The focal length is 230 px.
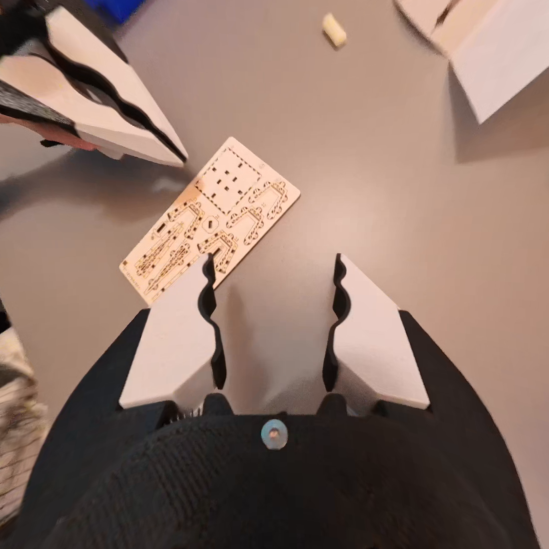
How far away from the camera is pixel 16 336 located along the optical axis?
24.8cm

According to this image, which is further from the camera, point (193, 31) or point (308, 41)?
point (193, 31)

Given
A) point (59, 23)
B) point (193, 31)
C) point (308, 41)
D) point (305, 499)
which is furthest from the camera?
point (193, 31)

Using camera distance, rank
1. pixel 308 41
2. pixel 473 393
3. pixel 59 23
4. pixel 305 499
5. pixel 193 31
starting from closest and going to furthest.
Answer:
pixel 305 499 → pixel 473 393 → pixel 59 23 → pixel 308 41 → pixel 193 31

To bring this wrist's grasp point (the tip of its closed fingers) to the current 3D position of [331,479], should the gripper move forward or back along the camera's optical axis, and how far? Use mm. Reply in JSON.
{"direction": "back", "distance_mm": 109}

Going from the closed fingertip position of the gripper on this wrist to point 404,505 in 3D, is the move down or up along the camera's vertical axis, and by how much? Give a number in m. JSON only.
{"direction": "down", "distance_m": 0.055}

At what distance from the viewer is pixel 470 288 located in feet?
0.52

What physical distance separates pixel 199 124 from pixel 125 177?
9.4 centimetres

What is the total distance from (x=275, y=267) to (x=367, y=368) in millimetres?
131

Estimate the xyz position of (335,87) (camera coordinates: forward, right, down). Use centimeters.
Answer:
(19.9, 5.3, -16.2)

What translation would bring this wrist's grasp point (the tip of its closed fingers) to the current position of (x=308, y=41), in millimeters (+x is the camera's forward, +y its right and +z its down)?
(59, 31, -199)

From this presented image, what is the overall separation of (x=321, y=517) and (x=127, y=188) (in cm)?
28.6

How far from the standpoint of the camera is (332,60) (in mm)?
203

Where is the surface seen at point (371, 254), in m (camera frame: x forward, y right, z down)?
(0.175, 0.074, -0.015)

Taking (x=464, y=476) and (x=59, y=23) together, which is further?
(x=59, y=23)

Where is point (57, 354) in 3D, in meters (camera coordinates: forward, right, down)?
(0.232, -0.219, 0.081)

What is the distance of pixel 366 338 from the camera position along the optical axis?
0.253ft

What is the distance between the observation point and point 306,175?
0.20 metres

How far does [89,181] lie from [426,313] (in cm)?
34.5

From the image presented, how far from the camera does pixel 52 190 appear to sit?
0.26 m

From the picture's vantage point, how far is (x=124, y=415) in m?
0.06

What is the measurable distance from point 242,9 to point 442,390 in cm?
35.4

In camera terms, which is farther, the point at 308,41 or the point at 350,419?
the point at 308,41

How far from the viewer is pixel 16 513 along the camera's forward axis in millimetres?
198

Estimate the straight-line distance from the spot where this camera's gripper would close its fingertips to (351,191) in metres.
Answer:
0.09

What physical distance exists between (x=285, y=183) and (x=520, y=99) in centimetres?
17.6

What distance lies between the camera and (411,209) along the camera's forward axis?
0.17m
